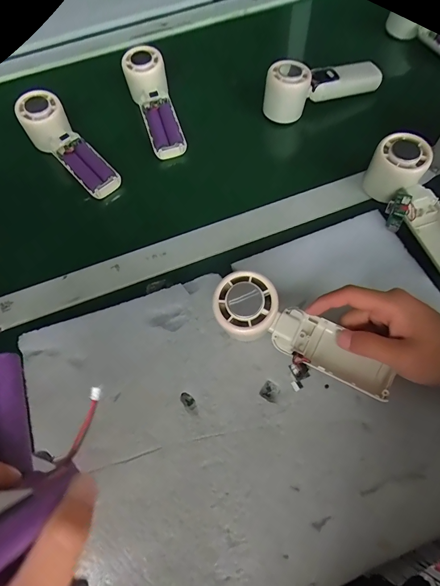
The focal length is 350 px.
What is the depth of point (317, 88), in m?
0.453
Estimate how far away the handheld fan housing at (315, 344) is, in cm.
30.2
